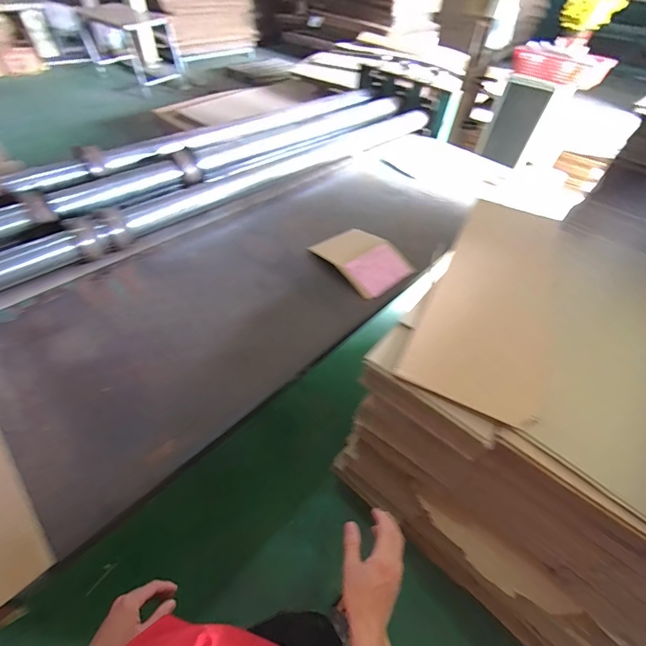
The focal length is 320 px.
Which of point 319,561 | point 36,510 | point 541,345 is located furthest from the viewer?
point 319,561

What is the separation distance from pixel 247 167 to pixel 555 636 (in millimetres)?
1809

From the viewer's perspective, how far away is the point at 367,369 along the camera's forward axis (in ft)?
2.467

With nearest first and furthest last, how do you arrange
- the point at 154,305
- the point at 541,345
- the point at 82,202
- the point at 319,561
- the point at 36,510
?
the point at 36,510 → the point at 541,345 → the point at 154,305 → the point at 82,202 → the point at 319,561

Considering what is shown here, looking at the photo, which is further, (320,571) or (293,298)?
(320,571)

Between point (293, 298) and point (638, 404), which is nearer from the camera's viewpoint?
point (638, 404)

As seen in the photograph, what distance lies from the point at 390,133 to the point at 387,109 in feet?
0.563

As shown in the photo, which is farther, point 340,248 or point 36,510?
point 340,248

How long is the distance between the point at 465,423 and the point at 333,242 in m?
0.792

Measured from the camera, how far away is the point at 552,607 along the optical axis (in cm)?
73.5

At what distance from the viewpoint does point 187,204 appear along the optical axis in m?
1.140

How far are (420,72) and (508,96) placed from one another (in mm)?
537

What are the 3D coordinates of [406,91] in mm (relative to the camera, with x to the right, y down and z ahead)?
(492, -1369, 1914)

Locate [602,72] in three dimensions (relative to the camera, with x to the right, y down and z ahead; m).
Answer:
(1.503, -1.348, 1.744)

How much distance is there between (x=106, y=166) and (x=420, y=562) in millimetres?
1929

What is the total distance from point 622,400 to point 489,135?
1.900 metres

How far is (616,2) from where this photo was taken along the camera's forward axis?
1710 mm

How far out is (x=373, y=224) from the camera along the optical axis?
4.143ft

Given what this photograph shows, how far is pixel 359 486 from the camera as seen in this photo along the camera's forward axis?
110.6 cm

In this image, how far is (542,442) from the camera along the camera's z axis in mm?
599

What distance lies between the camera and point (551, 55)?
1.771 metres

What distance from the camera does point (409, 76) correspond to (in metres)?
1.823

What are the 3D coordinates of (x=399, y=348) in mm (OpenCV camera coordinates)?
(172, 57, 730)
